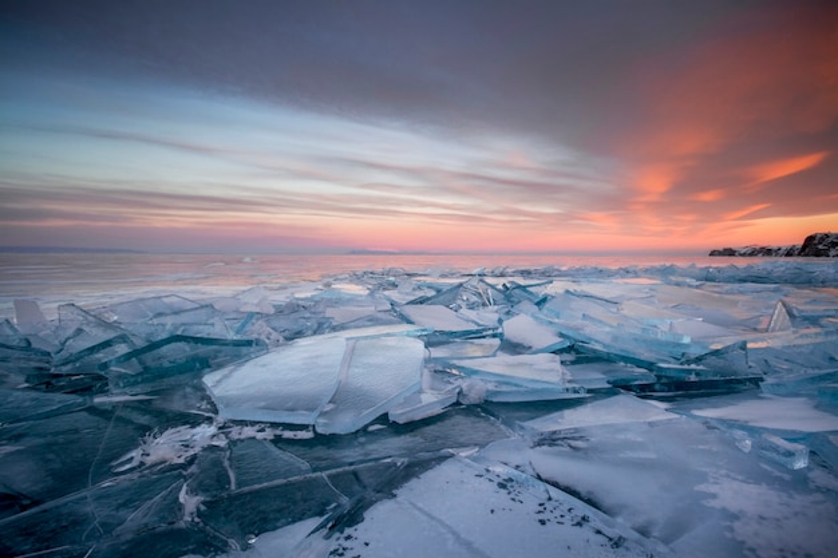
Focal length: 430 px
Input: Is the transparent ice shard seen at (176, 360) farther from the camera than the tilted ice slab seen at (321, 382), or is it the other way around?
Output: transparent ice shard
